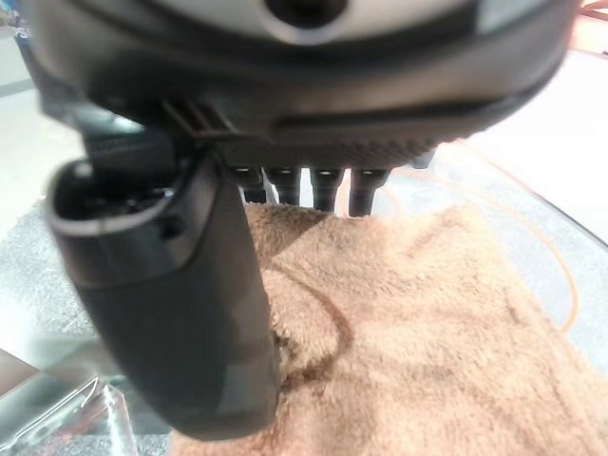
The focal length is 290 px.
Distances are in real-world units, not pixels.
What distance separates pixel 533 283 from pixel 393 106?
213mm

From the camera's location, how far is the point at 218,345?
6.4 centimetres

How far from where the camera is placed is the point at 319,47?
4.5cm

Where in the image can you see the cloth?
[427,314]

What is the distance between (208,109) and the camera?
0.173 ft

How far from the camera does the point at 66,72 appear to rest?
5.1 centimetres

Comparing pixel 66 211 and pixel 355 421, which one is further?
pixel 355 421

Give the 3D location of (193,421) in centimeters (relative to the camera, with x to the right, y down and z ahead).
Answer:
(-2.8, 4.7, 7.4)

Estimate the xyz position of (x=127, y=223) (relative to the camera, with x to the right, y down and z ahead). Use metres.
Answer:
(-0.028, -0.002, 0.046)

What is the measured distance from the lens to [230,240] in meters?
0.062

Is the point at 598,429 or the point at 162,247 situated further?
the point at 598,429

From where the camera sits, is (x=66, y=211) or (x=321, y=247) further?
(x=321, y=247)

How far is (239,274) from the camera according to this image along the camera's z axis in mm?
66

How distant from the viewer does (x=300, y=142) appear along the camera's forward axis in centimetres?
6.2

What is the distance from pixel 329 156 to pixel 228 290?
4.0 centimetres

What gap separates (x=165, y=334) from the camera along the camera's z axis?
2.25 inches

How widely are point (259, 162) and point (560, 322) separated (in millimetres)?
213
